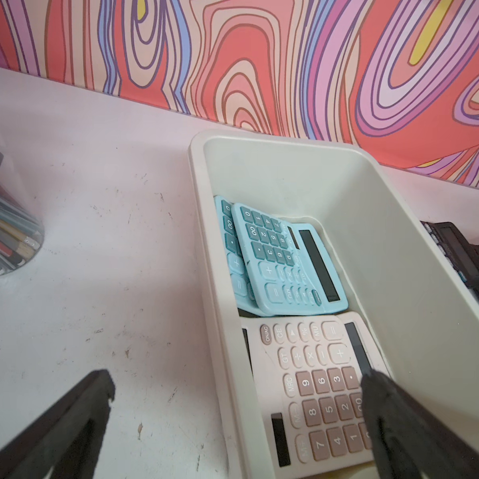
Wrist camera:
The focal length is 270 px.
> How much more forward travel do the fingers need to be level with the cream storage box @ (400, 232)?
17.9 centimeters
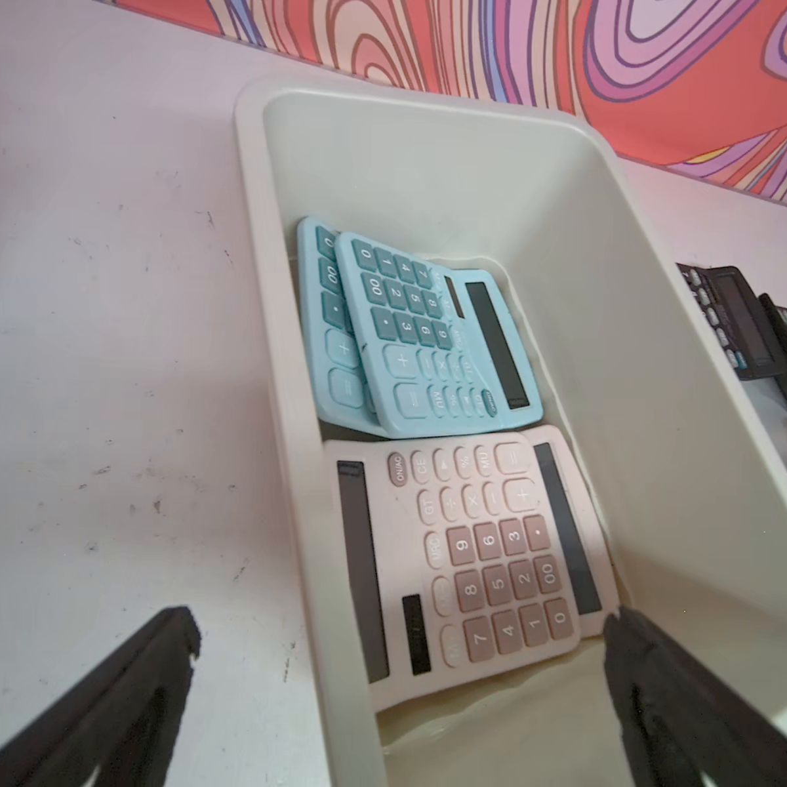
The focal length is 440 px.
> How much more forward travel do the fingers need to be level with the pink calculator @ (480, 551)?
11.4 centimeters
